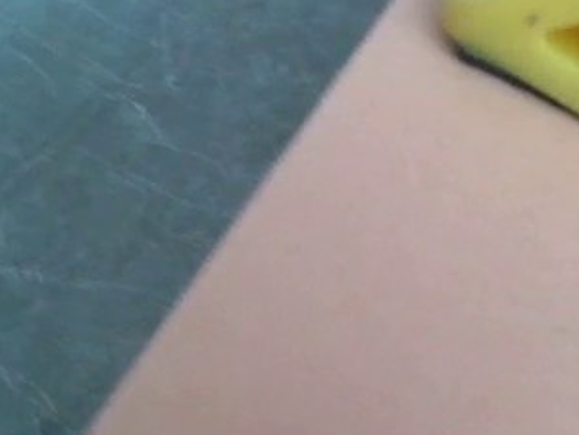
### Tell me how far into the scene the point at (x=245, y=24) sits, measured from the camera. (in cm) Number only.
21.8

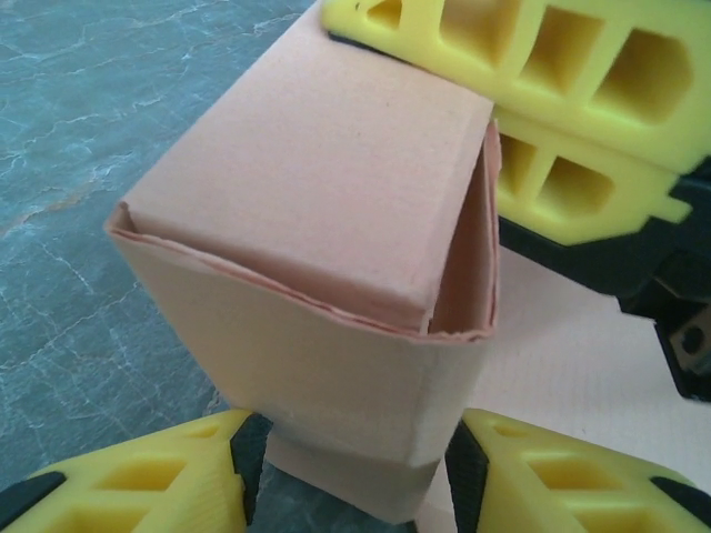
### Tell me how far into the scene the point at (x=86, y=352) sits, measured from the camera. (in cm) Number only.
13.9

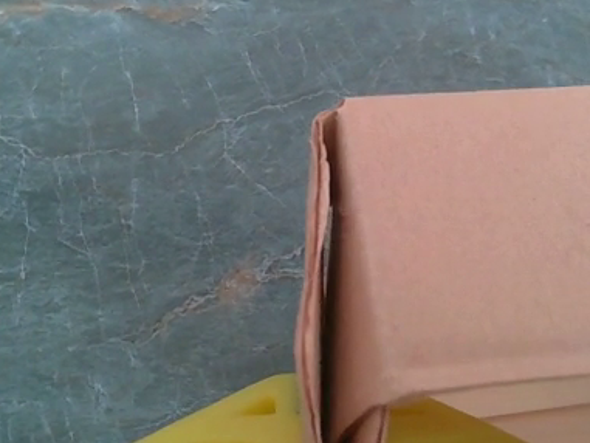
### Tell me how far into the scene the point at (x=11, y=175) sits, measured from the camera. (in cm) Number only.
18.0

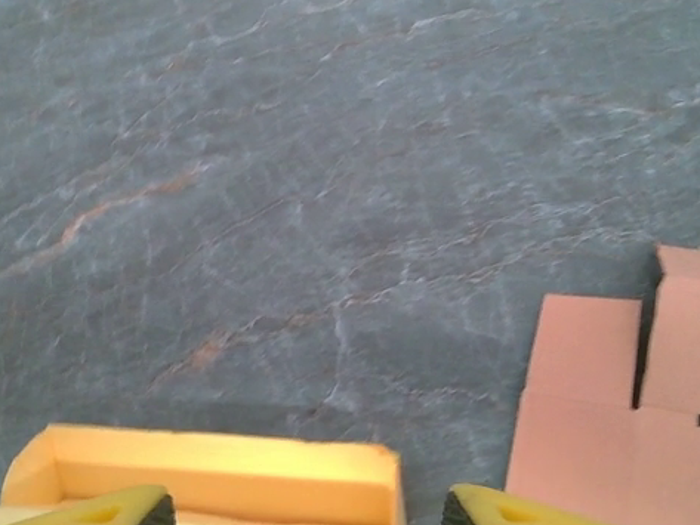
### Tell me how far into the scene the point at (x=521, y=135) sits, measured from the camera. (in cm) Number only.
28.1

